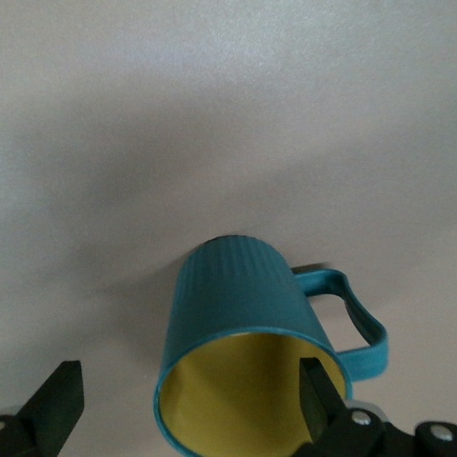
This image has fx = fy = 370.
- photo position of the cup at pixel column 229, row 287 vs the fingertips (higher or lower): higher
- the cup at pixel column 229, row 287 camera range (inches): 6.7
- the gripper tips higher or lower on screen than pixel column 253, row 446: higher
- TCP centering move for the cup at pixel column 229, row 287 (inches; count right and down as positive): (0.7, -1.3)
